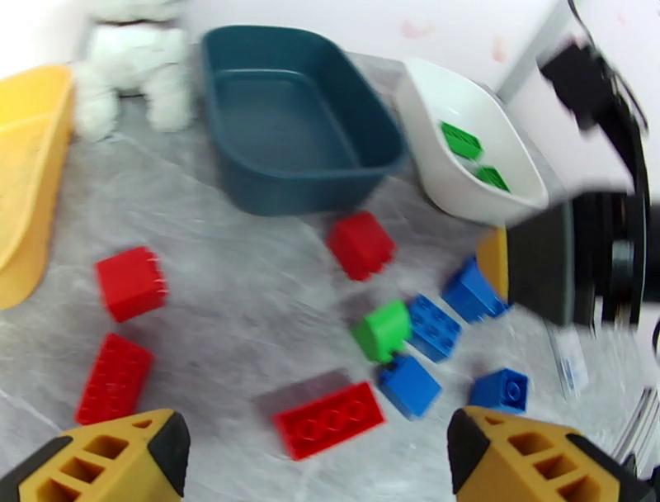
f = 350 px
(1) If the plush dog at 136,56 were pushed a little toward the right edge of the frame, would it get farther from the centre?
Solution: no
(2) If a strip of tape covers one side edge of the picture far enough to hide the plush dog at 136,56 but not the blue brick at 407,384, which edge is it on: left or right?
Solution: left
